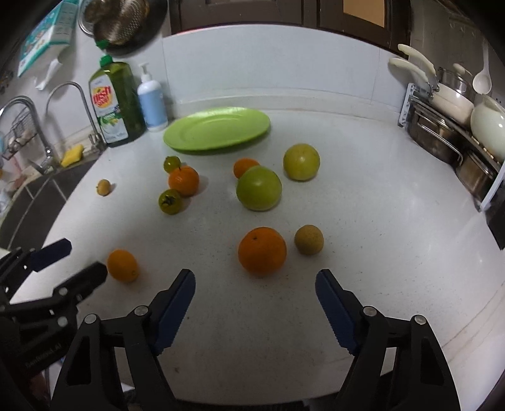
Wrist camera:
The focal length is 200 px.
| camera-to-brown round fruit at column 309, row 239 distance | 0.174 m |
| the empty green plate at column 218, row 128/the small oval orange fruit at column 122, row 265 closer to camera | The small oval orange fruit |
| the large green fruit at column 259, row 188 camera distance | 0.196 m |
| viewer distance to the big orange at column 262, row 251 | 0.153 m |
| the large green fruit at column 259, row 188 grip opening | 0.049 m |
